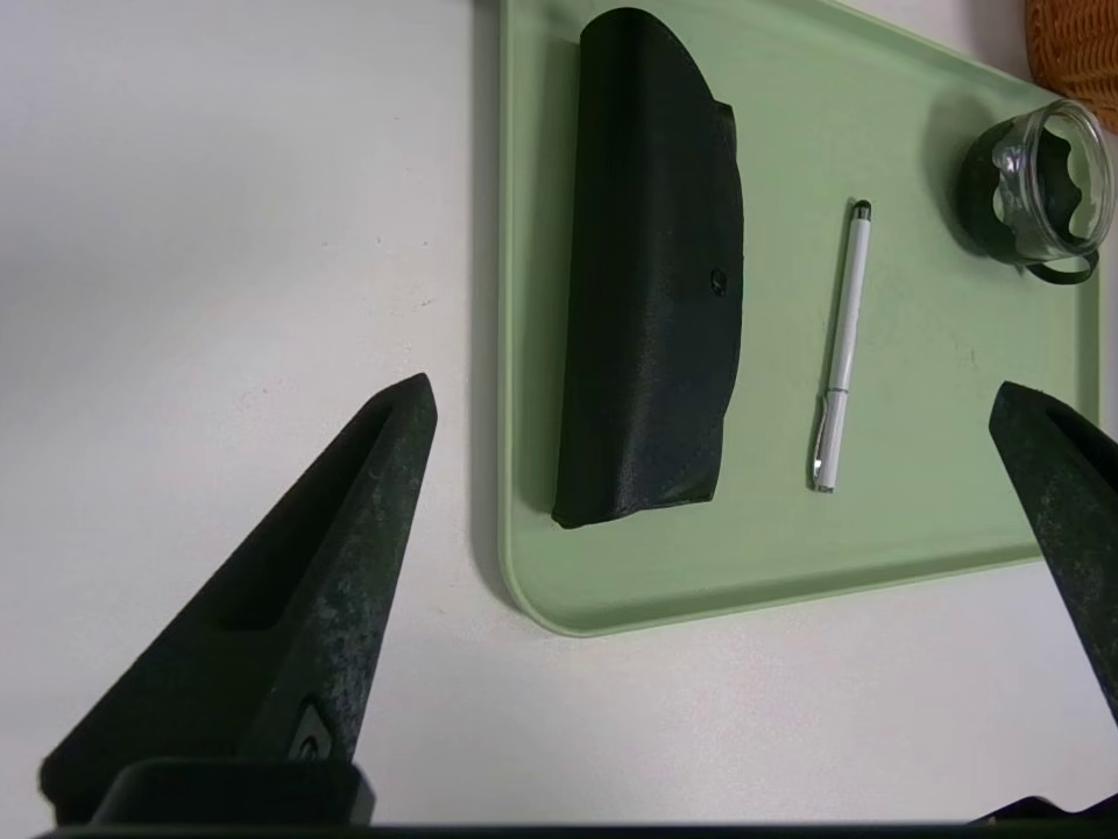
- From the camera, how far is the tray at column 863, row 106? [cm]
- 36.3 cm
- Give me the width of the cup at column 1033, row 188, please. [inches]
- 3.3 in
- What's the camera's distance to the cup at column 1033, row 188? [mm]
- 358 mm
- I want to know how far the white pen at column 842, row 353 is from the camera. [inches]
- 13.6 in
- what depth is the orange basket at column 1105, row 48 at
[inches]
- 15.3 in
